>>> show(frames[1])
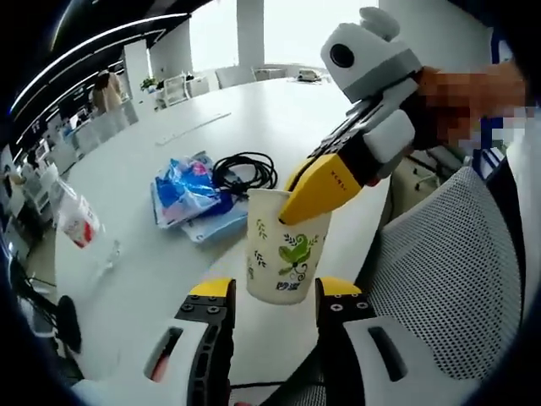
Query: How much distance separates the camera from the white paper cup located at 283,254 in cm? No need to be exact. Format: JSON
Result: {"value_cm": 11}
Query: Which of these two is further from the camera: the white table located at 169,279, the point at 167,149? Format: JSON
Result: {"value": "point at 167,149"}
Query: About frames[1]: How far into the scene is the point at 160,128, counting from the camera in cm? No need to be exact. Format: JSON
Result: {"value_cm": 56}
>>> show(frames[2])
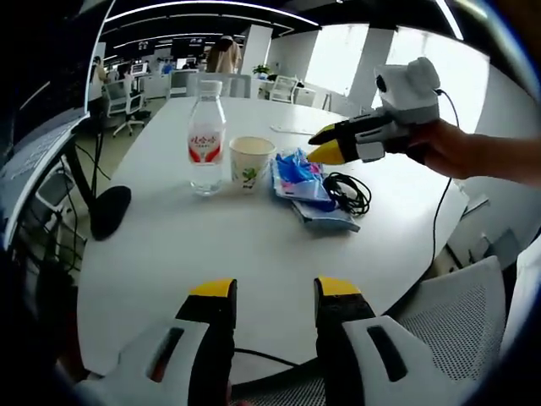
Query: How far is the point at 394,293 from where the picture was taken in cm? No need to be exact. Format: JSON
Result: {"value_cm": 20}
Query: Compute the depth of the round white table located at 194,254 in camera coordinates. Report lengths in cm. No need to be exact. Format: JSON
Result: {"value_cm": 20}
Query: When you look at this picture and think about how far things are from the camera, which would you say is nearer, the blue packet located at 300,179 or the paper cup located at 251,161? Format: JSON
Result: {"value": "paper cup"}
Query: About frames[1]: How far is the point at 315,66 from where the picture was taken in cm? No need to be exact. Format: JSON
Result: {"value_cm": 207}
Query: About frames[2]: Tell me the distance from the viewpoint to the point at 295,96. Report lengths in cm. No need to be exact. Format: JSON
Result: {"value_cm": 311}
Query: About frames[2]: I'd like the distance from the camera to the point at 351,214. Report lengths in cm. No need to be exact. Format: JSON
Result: {"value_cm": 30}
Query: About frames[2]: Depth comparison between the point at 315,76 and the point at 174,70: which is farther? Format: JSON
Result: {"value": "point at 315,76"}
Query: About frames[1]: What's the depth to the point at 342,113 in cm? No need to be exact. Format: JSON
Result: {"value_cm": 62}
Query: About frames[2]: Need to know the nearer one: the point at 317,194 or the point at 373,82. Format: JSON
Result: {"value": "point at 317,194"}
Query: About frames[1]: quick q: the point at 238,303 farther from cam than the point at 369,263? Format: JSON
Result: {"value": false}
